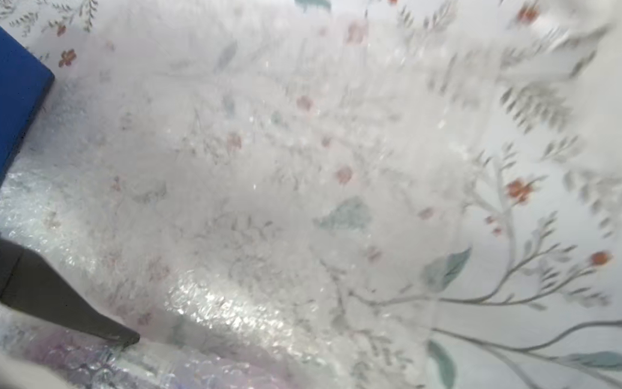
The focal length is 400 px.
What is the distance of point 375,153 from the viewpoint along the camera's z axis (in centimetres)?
25.8

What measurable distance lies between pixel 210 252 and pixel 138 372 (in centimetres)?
7.7

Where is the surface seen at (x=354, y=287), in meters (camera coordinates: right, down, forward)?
(0.023, 0.049, 0.232)

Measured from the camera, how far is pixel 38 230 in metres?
0.266

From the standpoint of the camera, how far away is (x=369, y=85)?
0.902ft

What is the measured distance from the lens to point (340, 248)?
0.240 metres

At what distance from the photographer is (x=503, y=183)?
0.243 metres

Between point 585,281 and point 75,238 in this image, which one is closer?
point 585,281

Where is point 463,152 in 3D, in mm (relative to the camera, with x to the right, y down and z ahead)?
(89, -23, 252)

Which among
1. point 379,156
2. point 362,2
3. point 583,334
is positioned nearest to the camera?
point 583,334

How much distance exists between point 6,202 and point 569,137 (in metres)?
0.377

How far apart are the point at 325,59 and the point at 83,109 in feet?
0.620

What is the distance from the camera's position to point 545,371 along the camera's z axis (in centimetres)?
21.0

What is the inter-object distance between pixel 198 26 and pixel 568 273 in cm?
28.9

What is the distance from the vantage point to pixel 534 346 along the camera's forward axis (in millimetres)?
214

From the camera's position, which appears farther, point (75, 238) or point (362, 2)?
point (362, 2)

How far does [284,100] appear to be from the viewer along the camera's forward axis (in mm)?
278

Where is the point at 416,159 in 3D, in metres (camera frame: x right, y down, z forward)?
(0.062, -0.020, 0.254)

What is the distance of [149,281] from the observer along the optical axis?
0.245 metres

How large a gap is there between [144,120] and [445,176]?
0.209 metres

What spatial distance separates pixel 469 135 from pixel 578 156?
0.057m

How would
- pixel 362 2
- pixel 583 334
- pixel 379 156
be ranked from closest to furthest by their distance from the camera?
pixel 583 334 < pixel 379 156 < pixel 362 2

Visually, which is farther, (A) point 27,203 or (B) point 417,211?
(A) point 27,203
